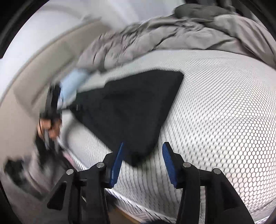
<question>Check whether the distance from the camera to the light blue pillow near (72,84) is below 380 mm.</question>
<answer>no</answer>
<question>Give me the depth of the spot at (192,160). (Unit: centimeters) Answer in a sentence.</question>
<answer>From the viewpoint of this photo, the spot at (192,160) is 15.4 cm away.</answer>
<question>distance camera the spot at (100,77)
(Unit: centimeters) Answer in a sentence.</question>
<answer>From where the picture was taken, the spot at (100,77) is about 73.3 cm away.</answer>
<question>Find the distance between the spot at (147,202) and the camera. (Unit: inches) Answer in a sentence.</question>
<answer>The z-distance from the camera to the spot at (147,202) is 5.3 in.</answer>
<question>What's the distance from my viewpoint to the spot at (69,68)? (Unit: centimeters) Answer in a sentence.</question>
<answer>From where the picture was taken, the spot at (69,68) is about 109.7 cm away.</answer>
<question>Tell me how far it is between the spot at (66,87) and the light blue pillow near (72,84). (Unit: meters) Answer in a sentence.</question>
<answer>distance from the spot at (66,87) to the light blue pillow near (72,84) is roughly 0.068 m</answer>
